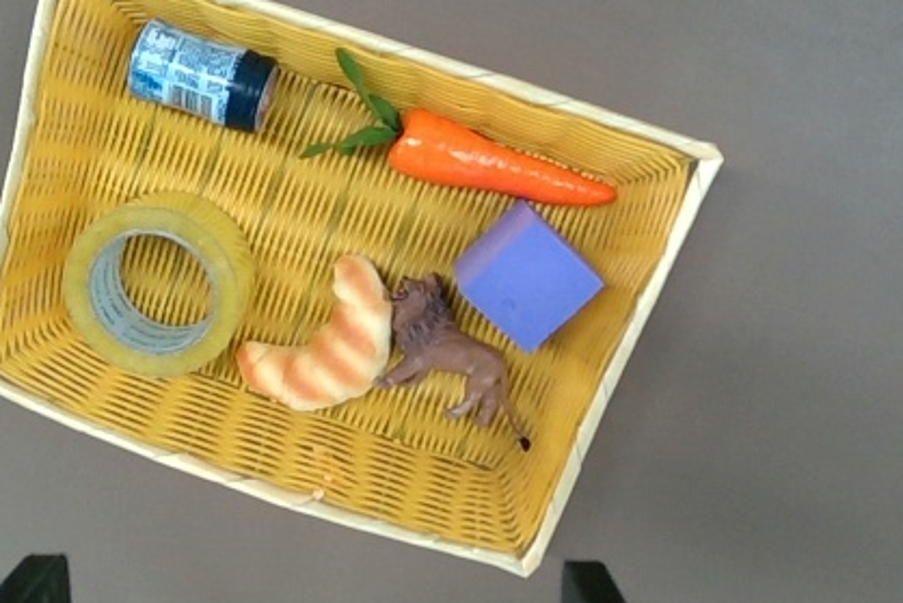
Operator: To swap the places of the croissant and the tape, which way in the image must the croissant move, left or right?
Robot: left
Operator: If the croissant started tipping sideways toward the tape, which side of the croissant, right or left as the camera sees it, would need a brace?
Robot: left
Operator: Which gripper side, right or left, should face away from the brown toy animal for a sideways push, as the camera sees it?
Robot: left
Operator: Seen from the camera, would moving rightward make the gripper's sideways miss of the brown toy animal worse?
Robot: no
